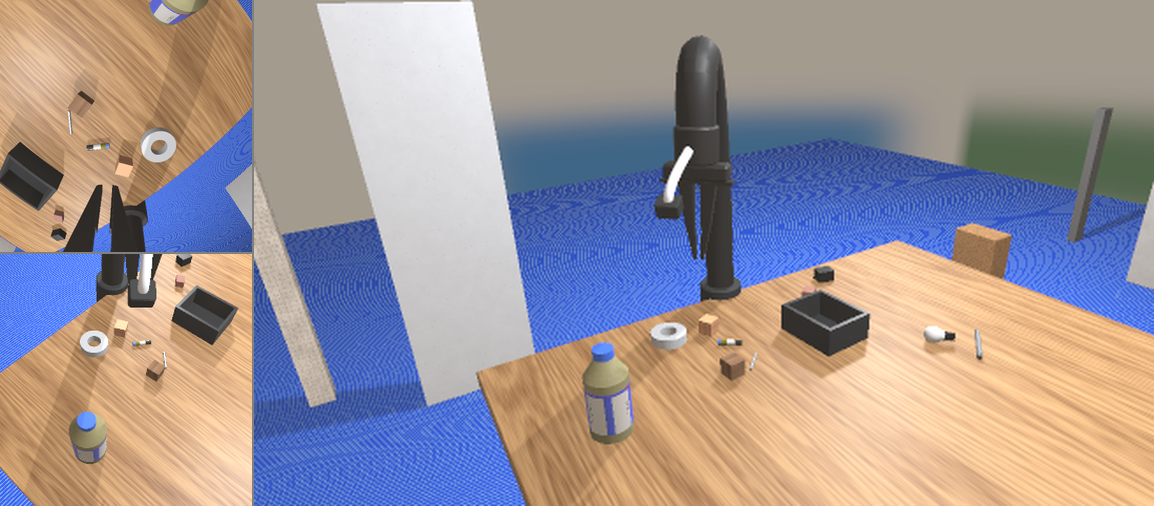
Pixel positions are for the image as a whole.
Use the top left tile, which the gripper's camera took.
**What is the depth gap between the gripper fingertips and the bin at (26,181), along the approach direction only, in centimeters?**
18.3

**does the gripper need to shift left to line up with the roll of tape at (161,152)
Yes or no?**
No.

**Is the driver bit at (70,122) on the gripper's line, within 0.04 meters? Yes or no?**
No.

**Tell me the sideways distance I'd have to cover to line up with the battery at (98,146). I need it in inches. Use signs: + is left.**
1.4

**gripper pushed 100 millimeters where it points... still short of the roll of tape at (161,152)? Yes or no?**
Yes.

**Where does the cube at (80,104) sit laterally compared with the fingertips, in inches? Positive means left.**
2.2

